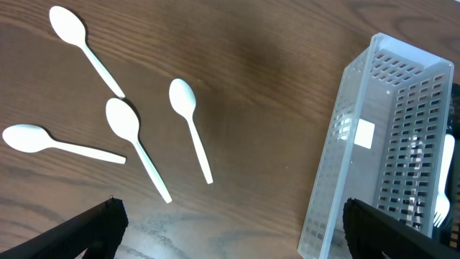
If the camera had to dodge the white perforated container at column 381, row 171, which way should it dodge, left or right?

left

Swinging the camera right or left: which one points it more at the white spoon at column 26, row 137?

left

From the camera, which is not to the right of the other, the white spoon at column 26, row 137 or the fork at column 443, row 204?

the white spoon

In a sideways sweep starting at the far left edge of the camera view, does the gripper line up with the fork at column 443, row 204 after or before its current spot?

after

